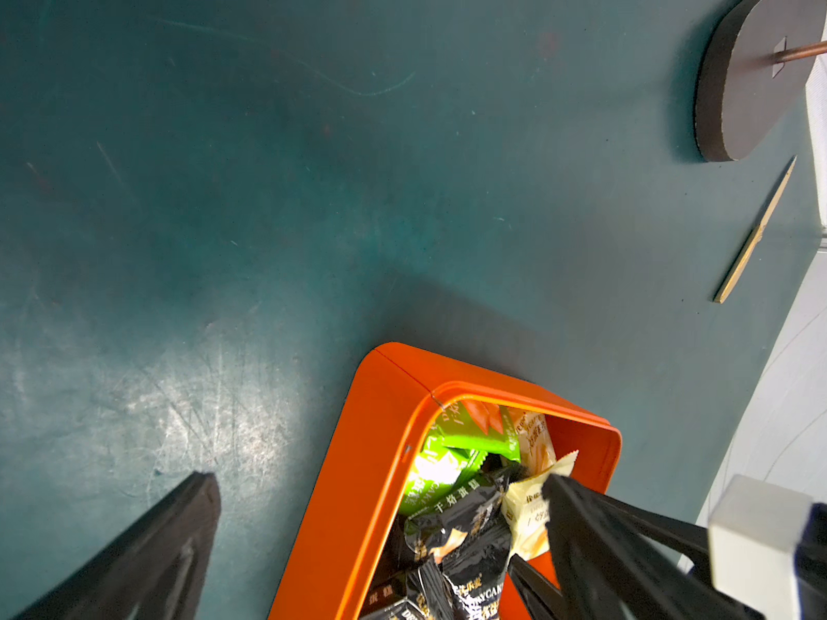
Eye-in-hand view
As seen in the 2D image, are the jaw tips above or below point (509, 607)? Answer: above
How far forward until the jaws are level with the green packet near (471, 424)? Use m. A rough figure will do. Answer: 0.07
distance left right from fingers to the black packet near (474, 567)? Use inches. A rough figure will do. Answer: 2 to the right
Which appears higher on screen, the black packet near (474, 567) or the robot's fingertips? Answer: the robot's fingertips
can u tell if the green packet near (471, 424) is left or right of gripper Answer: right
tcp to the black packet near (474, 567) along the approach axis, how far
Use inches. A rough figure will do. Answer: 2
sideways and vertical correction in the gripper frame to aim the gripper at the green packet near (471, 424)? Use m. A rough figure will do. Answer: 0.05 to the right and 0.05 down
